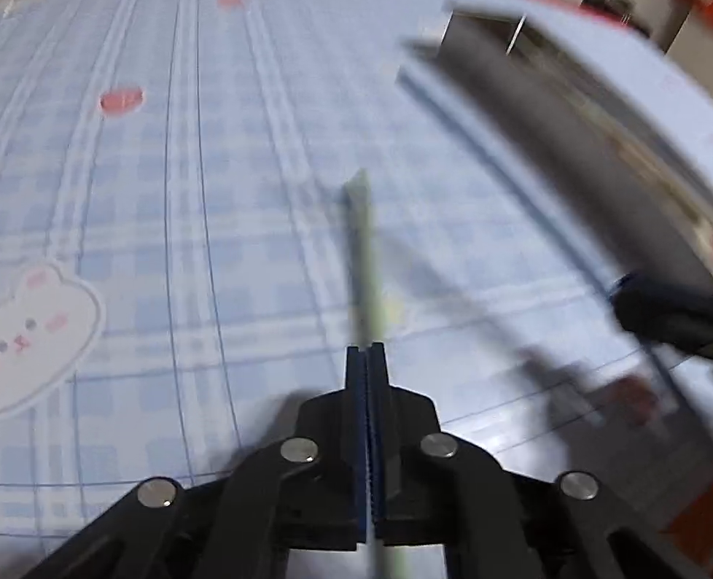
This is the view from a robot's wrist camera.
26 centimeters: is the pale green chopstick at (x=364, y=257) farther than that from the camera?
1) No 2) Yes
1)
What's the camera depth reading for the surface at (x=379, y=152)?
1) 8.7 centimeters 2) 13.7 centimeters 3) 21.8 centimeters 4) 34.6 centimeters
3)
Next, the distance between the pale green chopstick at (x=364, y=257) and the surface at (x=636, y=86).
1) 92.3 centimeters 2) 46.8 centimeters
2)
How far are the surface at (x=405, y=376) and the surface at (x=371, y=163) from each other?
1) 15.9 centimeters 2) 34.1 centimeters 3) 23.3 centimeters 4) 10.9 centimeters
4)
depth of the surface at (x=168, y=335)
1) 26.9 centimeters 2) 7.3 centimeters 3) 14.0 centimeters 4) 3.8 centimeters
3)
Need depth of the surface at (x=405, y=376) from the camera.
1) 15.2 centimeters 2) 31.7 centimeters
1)
